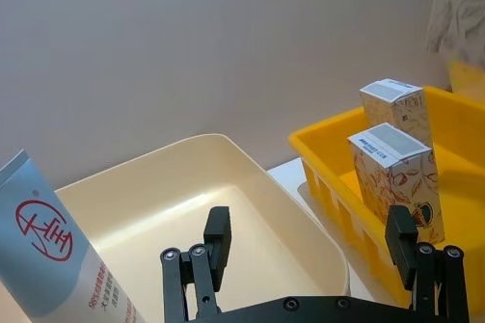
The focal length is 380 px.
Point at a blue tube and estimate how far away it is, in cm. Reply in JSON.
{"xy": [46, 252], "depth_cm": 19.2}
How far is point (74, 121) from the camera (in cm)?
41.8
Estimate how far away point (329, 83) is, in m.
0.51
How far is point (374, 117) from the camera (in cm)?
38.5
